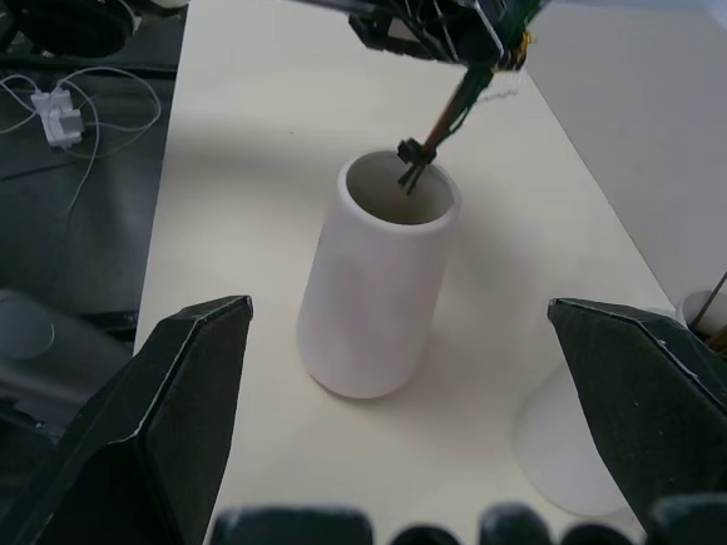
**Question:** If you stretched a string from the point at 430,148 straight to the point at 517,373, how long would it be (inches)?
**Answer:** ~7.4 inches

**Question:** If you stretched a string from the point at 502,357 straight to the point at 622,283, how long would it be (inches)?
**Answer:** ~5.6 inches

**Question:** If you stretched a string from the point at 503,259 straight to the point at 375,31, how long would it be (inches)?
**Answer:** ~9.3 inches

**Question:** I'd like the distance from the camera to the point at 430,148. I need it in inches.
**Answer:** ~8.2 inches

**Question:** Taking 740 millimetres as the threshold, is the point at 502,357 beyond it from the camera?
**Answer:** No

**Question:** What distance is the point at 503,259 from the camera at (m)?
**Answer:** ~0.394 metres

